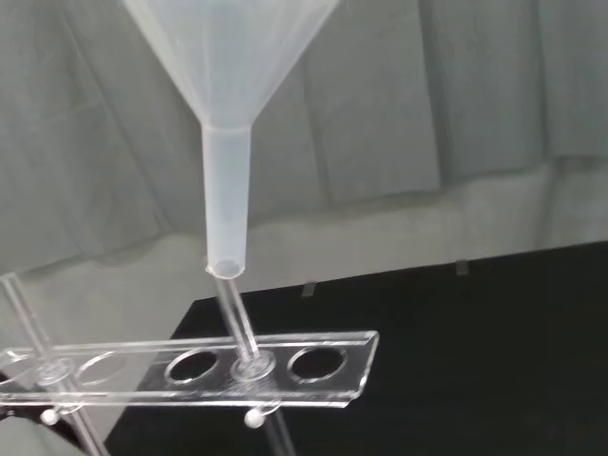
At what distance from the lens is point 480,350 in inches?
28.03

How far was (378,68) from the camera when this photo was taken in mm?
1069

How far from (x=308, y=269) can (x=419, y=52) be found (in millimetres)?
556

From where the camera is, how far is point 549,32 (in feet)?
3.400

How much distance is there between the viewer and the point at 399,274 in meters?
0.929

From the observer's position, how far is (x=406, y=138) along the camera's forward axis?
1.121 m

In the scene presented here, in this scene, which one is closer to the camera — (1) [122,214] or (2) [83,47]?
(2) [83,47]

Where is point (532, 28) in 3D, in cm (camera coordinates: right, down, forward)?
(39.9, -35.4, 103.6)

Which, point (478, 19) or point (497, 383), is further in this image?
point (478, 19)

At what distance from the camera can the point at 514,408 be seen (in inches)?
24.15

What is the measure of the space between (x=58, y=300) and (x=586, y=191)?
116.5cm

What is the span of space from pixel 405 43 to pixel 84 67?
22.82 inches

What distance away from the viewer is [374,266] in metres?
1.339

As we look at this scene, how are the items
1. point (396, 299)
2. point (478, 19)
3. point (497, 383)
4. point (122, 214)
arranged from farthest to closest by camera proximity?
point (122, 214), point (478, 19), point (396, 299), point (497, 383)

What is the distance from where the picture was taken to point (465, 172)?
1192 millimetres

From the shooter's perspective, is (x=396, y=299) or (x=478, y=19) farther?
(x=478, y=19)

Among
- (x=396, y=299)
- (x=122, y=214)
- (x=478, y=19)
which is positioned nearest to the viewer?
(x=396, y=299)

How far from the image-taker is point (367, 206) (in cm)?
125.9

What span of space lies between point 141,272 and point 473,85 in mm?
786

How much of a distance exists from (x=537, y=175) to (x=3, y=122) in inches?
41.51

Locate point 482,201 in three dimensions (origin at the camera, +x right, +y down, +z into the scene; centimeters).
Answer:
(37.2, -5.8, 123.3)

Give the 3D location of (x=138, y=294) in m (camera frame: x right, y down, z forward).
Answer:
(-0.375, 0.145, 1.298)

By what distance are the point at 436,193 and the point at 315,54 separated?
0.388m
